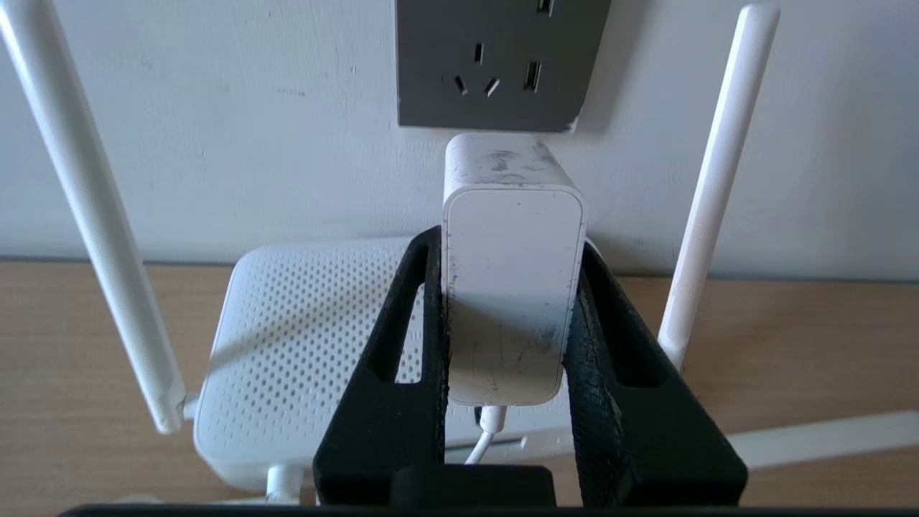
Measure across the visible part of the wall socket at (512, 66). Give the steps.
Real span ≈ 9.1 cm
Edge pixels: (395, 66), (594, 66)
Span in the image = 594 - 395 = 199 px
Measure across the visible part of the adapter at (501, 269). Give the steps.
Real span ≈ 2.9 cm
Edge pixels: (441, 269), (579, 269)
Span in the image = 579 - 441 = 138 px
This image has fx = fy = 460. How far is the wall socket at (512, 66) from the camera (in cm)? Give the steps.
Distance from the camera = focal length * real span / span in the image = 460 * 9.1 / 199 = 21.0 cm
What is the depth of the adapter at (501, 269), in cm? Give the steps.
Distance from the camera = focal length * real span / span in the image = 460 * 2.9 / 138 = 9.7 cm
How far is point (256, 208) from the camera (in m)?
0.264
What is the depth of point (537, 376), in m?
0.114
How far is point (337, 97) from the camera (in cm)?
22.3
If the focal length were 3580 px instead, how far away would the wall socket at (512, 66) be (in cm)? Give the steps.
Distance from the camera = focal length * real span / span in the image = 3580 * 9.1 / 199 = 163.7 cm
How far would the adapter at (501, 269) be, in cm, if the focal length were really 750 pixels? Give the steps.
Distance from the camera = focal length * real span / span in the image = 750 * 2.9 / 138 = 15.8 cm
